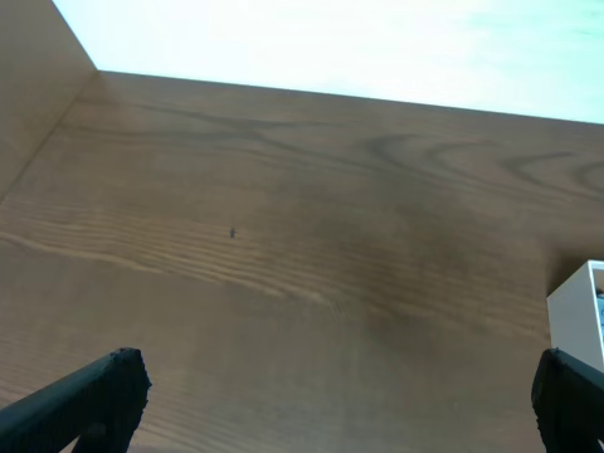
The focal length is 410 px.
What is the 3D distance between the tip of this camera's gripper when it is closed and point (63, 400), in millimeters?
52

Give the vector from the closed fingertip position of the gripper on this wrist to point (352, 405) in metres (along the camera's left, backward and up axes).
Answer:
(-0.048, -0.334, -0.156)

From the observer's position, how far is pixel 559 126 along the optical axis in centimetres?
57.9

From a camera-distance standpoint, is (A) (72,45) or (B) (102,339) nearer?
(B) (102,339)

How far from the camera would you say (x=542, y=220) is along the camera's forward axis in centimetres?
50.7

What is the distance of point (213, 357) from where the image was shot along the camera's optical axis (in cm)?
47.4

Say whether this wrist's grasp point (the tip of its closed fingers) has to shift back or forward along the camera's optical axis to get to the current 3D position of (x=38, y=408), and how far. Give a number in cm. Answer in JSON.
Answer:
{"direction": "back", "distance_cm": 2.6}

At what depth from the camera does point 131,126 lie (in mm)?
679

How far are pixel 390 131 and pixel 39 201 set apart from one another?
527 mm

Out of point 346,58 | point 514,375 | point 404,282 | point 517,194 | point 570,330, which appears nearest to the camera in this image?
point 570,330

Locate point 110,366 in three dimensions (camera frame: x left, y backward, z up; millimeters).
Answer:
(39, -87, -29)

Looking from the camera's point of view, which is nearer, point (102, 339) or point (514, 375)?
point (514, 375)

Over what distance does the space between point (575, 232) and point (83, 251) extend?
0.646m

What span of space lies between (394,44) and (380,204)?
221mm

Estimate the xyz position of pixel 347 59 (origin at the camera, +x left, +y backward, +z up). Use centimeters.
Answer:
(-6.8, -59.4, 24.4)

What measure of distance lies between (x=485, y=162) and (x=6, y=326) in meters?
0.659

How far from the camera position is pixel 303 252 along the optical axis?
52.6 centimetres

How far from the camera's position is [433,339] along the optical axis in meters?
0.452

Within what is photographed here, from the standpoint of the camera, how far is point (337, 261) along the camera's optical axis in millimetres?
514

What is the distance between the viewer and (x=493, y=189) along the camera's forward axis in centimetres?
54.0

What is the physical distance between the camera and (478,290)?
0.472 meters

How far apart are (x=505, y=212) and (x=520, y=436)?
0.268 m

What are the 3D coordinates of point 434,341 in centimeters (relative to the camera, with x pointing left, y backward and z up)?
(-15.0, -45.0, -13.0)

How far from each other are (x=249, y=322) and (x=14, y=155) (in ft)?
1.473

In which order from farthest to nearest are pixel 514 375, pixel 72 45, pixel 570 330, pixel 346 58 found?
pixel 72 45, pixel 346 58, pixel 514 375, pixel 570 330

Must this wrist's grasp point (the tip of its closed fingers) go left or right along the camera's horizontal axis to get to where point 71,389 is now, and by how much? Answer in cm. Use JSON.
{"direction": "left", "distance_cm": 4.8}

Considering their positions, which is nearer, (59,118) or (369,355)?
(369,355)
